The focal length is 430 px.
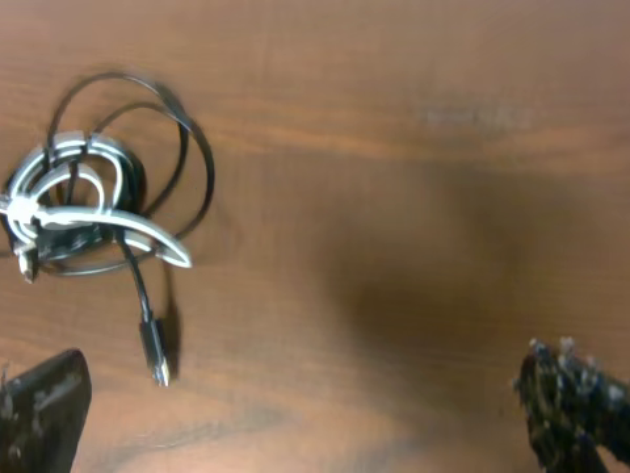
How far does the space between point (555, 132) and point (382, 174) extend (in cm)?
13.0

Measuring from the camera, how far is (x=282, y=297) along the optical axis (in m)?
0.272

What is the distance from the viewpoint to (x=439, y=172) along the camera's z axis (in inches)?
11.95

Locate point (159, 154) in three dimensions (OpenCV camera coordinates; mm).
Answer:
(-119, -63, 321)

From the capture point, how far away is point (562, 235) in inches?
11.04

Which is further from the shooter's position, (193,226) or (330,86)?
(330,86)

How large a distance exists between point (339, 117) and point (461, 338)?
18.0 cm

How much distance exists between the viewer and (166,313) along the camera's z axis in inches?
10.68

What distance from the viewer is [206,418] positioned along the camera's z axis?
9.65 inches

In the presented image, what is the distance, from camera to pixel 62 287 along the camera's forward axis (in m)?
0.281

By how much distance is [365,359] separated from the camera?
0.255m

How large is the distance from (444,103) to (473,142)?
40mm

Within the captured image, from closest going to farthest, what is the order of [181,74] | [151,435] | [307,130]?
[151,435], [307,130], [181,74]

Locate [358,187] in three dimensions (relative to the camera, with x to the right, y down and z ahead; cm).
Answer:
(3.1, -3.5, 30.1)

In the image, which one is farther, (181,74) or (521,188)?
(181,74)

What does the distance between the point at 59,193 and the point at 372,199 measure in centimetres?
22.9

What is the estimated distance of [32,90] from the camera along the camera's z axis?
0.355 metres
